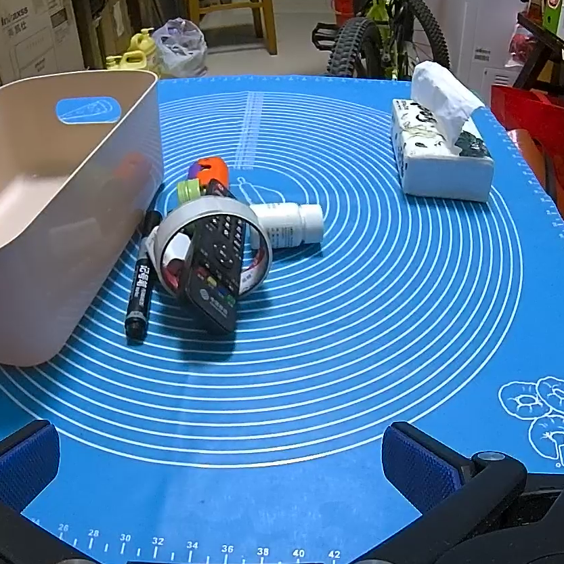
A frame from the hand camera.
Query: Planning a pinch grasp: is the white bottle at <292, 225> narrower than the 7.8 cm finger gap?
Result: Yes.
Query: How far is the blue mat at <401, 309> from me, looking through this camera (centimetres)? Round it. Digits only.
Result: 37
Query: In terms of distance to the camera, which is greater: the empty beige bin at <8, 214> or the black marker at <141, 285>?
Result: empty beige bin
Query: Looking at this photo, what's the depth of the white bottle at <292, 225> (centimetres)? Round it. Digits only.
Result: 40
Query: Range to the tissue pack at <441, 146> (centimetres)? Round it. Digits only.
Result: 43
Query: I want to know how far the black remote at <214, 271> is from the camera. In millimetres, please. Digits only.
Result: 362
